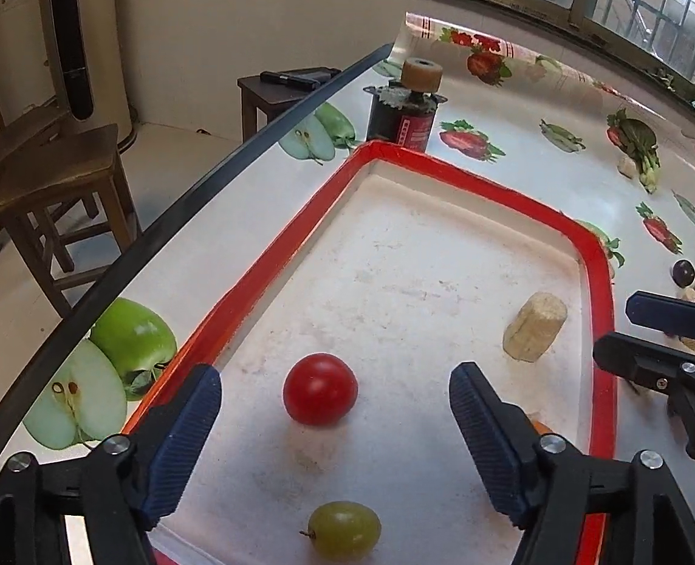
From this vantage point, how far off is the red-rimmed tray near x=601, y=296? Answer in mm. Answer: About 220 mm.
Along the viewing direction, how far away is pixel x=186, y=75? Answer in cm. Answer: It's 146.1 cm away.
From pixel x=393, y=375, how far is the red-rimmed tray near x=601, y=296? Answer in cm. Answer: About 16.2 cm.
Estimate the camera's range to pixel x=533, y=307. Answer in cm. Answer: Looks like 18.4 cm.
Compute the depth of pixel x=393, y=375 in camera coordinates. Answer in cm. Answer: The depth is 18.7 cm.
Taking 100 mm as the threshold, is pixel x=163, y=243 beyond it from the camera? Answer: yes
